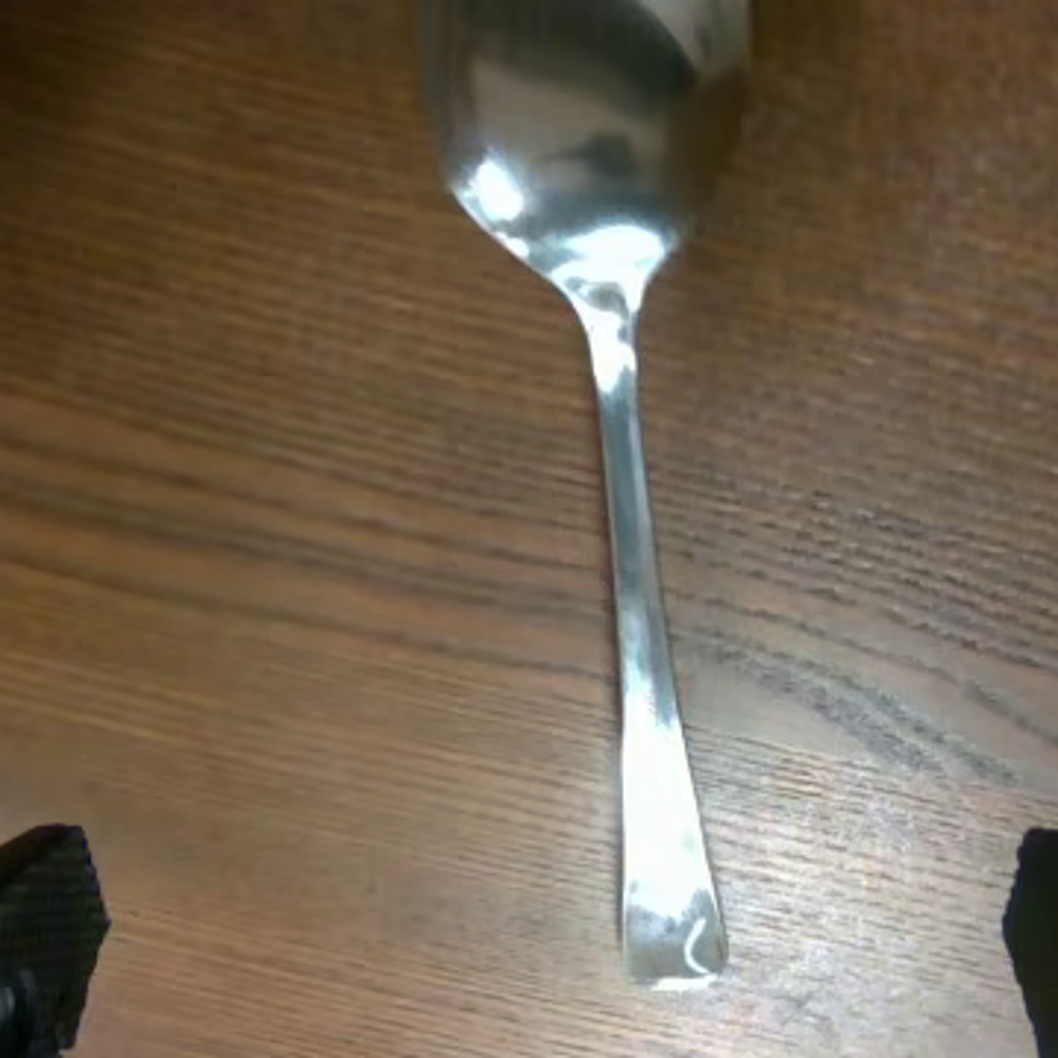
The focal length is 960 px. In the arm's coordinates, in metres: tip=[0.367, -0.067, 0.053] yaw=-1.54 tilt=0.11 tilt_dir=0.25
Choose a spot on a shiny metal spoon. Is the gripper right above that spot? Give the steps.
Shiny metal spoon: at (583, 86)
Spot straight below the gripper: (554, 619)
Gap right in the picture ≈ 0.003 m
Gap up in the picture ≈ 0.078 m
Picture right, in the arm's axes = (cos(yaw), sin(yaw)) = (cos(-1.54), sin(-1.54)) = (0.031, -1.000)
Picture up, in the arm's axes = (-sin(yaw), cos(yaw)) = (1.000, 0.031)
Move = gap right × picture right + gap up × picture up = 0.003 × (0.031, -1.000) + 0.078 × (1.000, 0.031) = (0.078, -0.001) m
New position = tip + move = (0.367, -0.067) + (0.078, -0.001) = (0.445, -0.068) m
Length of the move = √(0.078² + (-0.001)²) = 0.078 m
Lined up (within 0.02 m)? 0.078 ≥ 0.02, so no
